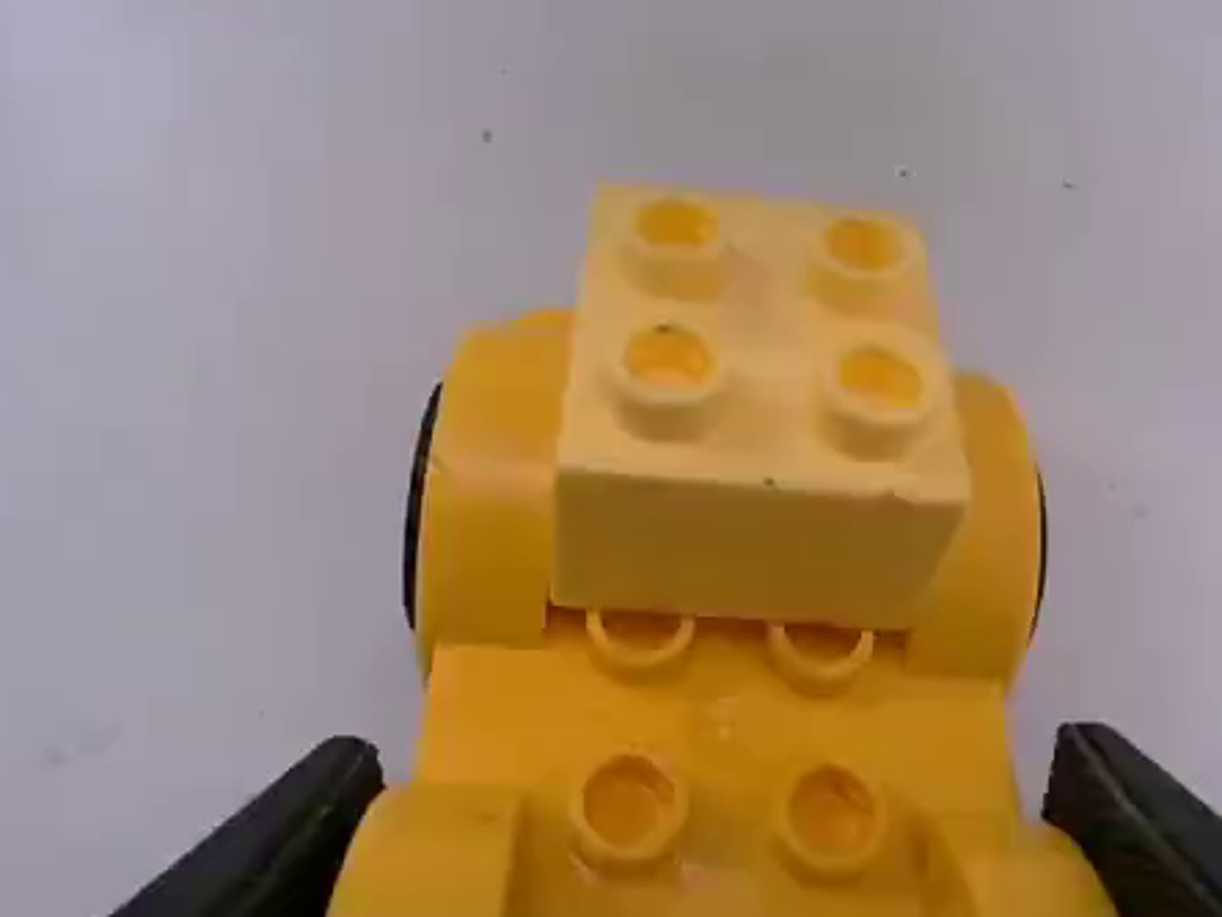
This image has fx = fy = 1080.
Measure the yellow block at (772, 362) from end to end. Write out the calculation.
Real span ≈ 3.9 cm
Edges: (751, 619), (786, 201)
Span in the image = √((786 − 751)² + (619 − 201)²) = 419 px
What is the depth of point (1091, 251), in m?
0.174
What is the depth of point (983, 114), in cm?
19.3
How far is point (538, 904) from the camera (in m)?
0.082
